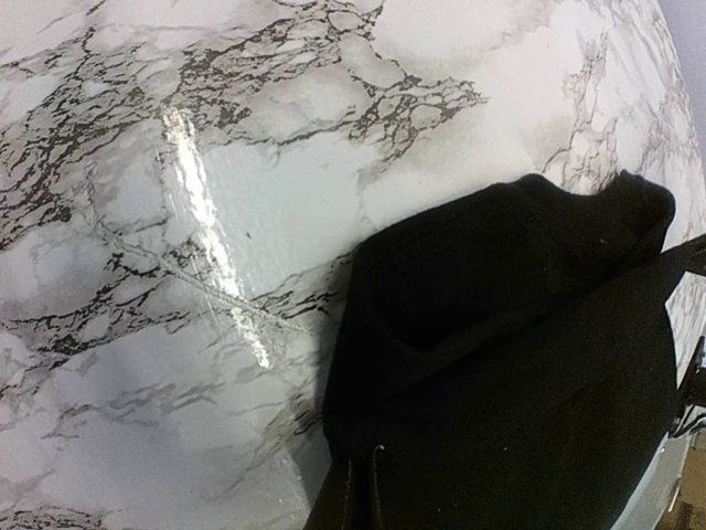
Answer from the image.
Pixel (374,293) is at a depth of 109 mm.
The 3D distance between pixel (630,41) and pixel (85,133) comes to 407 mm.
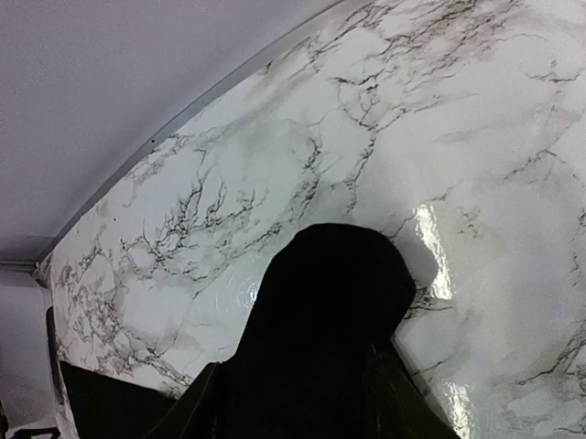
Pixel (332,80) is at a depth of 179 mm.
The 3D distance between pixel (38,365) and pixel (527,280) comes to 749 mm.
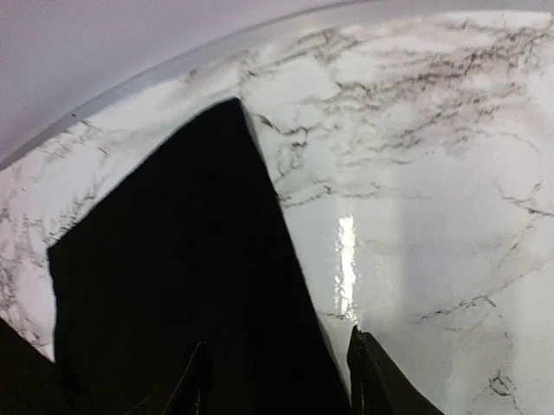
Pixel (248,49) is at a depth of 149 mm.
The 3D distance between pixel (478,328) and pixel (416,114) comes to 88 mm.
